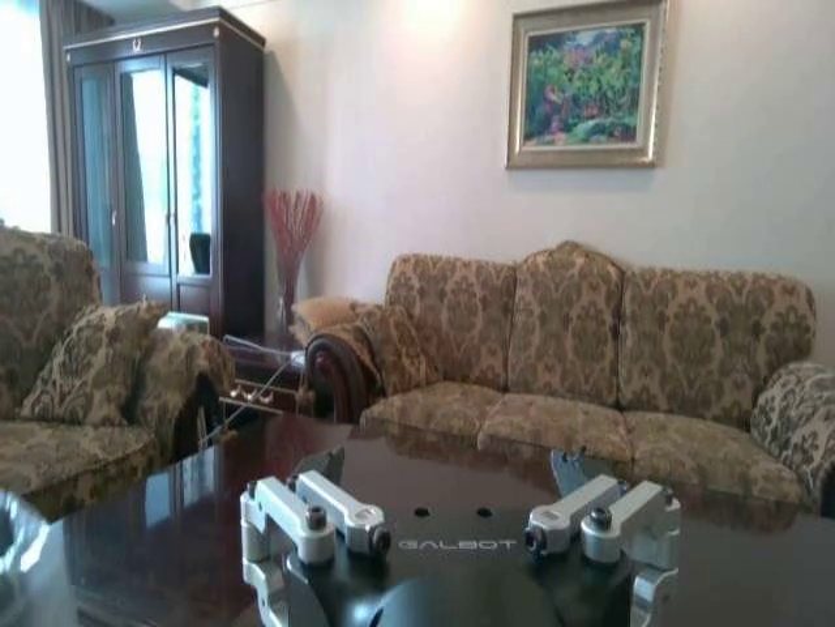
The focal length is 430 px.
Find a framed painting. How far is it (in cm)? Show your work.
Location: (587, 59)
Opposite edges: (512, 84), (659, 84)
Size in pixels = 659 − 512 = 147 px
Real size ≈ 77.8 cm
Distance from the camera = focal length × real size ÷ size in pixels = 430 × 77.8 ÷ 147 = 227.6 cm
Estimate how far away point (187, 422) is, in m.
1.593
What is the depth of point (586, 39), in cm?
233.8
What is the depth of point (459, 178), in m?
2.672
